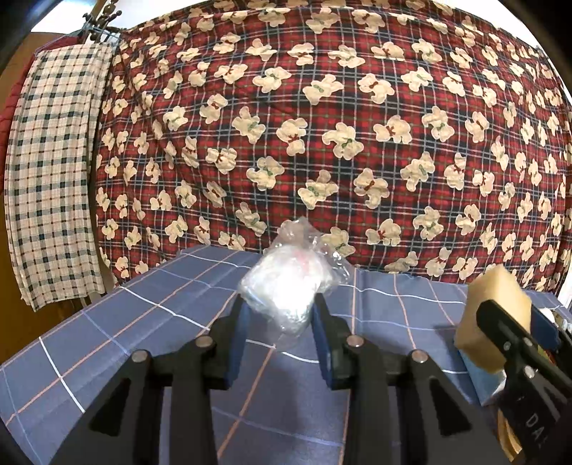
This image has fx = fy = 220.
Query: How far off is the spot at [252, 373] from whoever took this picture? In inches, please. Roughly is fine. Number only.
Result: 7
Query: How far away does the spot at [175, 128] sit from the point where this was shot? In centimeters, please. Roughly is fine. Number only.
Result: 42
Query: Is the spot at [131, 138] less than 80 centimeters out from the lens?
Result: yes
